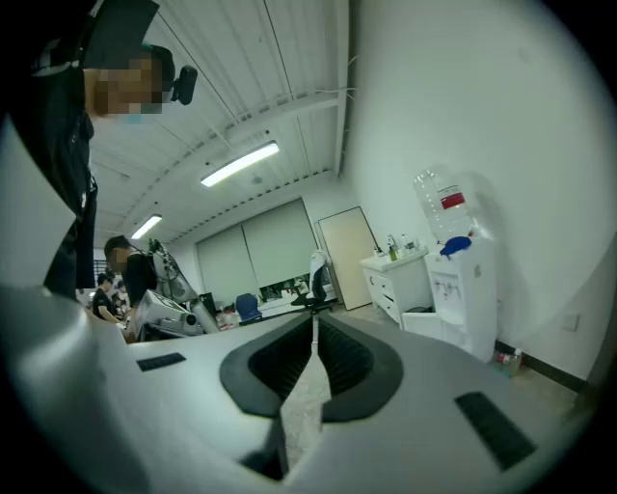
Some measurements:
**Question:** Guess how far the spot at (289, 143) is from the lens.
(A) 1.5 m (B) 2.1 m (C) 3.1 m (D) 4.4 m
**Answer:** B

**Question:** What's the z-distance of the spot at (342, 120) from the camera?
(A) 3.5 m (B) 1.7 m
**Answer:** B

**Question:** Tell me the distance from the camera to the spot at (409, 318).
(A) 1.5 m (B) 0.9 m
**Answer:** B

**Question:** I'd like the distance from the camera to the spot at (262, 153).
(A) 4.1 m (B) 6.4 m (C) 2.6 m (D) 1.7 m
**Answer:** D

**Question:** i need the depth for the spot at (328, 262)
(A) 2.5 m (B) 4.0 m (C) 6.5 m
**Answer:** A

